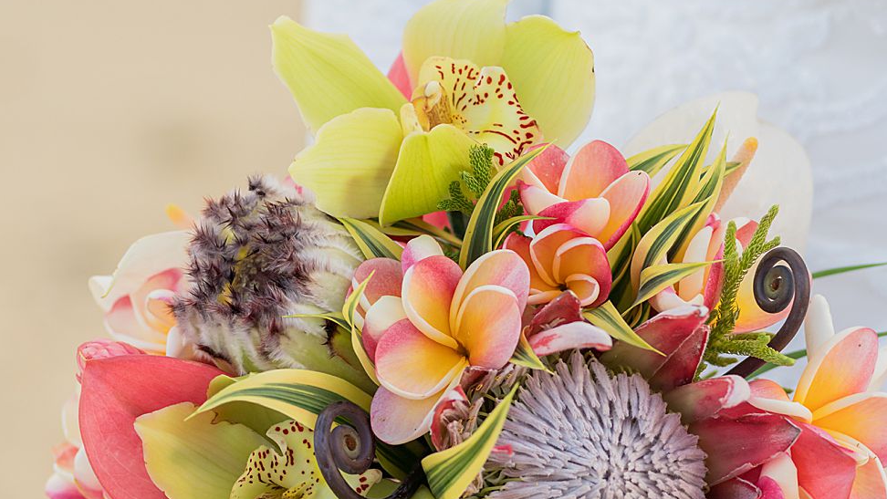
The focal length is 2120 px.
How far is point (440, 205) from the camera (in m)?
0.723
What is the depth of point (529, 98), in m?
0.761
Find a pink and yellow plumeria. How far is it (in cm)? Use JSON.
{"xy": [437, 329], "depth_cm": 67.3}
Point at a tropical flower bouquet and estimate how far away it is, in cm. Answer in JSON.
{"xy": [493, 475], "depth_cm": 68.0}
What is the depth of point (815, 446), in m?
0.694
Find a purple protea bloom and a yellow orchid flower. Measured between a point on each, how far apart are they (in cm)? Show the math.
Purple protea bloom: at (598, 486), depth ~ 67.2 cm
Yellow orchid flower: at (437, 109), depth ~ 73.6 cm
Offset across the image ~ 13.6 cm
Depth offset = 73.6 - 67.2 = 6.4 cm
Straight-line distance = sqrt(offset across the image**2 + depth offset**2) = sqrt(13.6**2 + 6.4**2) = 15.0 cm
